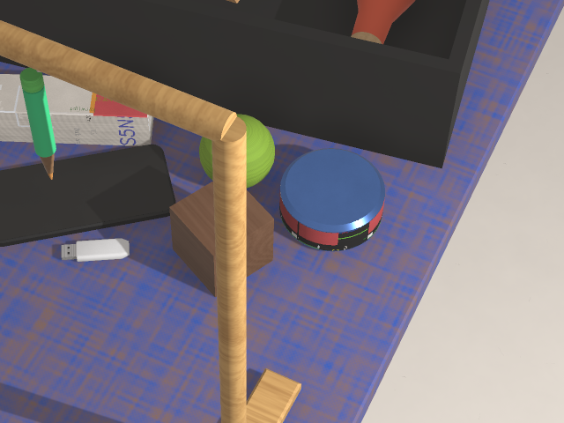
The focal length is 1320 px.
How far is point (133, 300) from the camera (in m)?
1.035
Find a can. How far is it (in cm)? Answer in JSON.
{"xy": [331, 199], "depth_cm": 105.3}
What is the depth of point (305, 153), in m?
1.084
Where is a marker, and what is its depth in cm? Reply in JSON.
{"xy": [39, 116], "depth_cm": 69.4}
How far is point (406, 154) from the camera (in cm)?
111.8
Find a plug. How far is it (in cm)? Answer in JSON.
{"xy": [96, 249], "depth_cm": 105.3}
